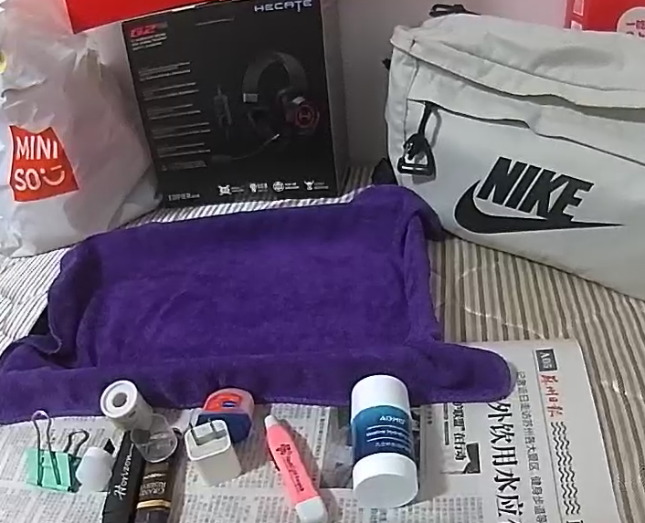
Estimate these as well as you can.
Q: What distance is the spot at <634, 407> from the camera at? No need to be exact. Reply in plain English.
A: The distance between the lens and the spot at <634, 407> is 13in.
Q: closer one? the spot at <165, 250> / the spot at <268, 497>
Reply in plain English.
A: The nearer to the camera, of the spot at <165, 250> and the spot at <268, 497>, is the spot at <268, 497>.
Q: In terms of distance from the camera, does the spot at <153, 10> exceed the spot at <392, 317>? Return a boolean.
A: True
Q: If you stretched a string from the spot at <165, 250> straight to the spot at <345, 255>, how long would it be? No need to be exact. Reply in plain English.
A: The 3D distance between the spot at <165, 250> and the spot at <345, 255> comes to 7in.
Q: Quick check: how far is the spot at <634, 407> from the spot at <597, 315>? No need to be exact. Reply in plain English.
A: Going straight from the spot at <634, 407> to the spot at <597, 315> covers 4in.
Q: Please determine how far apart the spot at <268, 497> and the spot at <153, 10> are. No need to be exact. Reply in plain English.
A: The distance separating the spot at <268, 497> and the spot at <153, 10> is roughly 19in.
